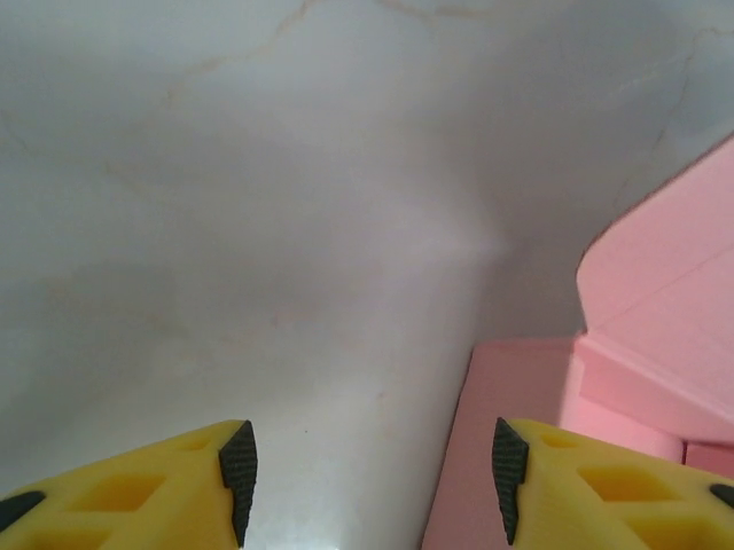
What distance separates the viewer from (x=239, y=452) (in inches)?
3.31

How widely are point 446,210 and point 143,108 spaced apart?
97 mm

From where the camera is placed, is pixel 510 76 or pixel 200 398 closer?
pixel 200 398

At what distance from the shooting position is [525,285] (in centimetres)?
17.5

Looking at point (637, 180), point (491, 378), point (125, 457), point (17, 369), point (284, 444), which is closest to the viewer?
point (125, 457)

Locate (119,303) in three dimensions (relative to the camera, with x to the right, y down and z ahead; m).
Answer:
(-0.059, 0.007, 0.107)

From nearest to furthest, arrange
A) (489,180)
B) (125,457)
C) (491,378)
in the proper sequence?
(125,457), (491,378), (489,180)

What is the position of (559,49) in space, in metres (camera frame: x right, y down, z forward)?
(0.083, -0.097, 0.193)

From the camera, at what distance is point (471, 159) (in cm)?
16.5

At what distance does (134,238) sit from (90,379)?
0.113 feet

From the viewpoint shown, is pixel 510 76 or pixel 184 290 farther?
pixel 510 76

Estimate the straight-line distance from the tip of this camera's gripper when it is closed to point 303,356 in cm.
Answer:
4.2

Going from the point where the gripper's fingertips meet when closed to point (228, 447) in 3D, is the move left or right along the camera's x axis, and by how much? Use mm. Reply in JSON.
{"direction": "left", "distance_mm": 26}

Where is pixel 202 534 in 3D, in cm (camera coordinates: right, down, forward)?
(-2.5, 4.0, 6.8)

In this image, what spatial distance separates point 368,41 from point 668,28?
194 mm

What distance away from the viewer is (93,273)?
10.5 centimetres

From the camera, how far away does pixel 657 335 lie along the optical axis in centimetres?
13.3

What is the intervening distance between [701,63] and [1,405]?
0.346 metres

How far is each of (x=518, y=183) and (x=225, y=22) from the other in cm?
11.7

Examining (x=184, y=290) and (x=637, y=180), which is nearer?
(x=184, y=290)

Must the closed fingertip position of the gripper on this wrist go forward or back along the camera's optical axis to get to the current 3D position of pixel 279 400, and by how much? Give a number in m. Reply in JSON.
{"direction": "forward", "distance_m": 0.031}

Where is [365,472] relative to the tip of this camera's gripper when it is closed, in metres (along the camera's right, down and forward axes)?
(-0.002, 0.025, 0.043)

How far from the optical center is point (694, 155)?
246 mm

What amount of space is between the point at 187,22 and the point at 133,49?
0.017m

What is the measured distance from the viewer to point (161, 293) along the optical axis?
0.112 meters

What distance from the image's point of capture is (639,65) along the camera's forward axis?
22.4 cm

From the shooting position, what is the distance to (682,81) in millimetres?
244
